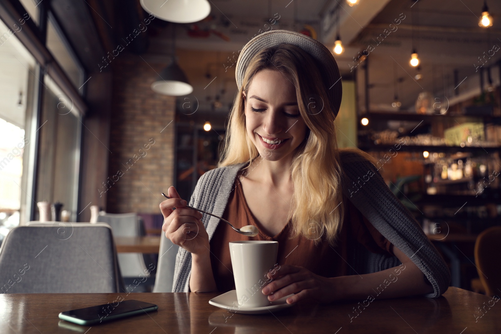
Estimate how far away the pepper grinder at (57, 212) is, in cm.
260.7
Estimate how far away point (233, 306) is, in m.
0.68
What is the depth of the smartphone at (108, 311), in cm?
63.3
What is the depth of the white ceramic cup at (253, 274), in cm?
68.2
